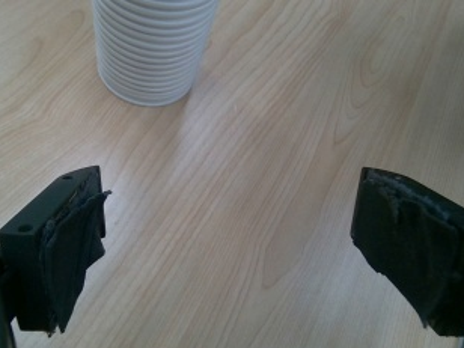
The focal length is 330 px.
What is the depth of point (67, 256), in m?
0.077
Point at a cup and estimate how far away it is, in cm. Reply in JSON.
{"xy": [152, 32], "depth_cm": 17.4}
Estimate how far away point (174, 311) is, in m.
0.180
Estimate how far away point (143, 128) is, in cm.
22.3
